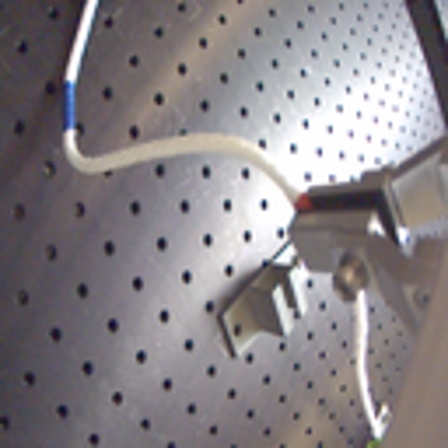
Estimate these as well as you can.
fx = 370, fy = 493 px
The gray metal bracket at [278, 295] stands 3cm high.
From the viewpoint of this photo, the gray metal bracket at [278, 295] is 25cm away.
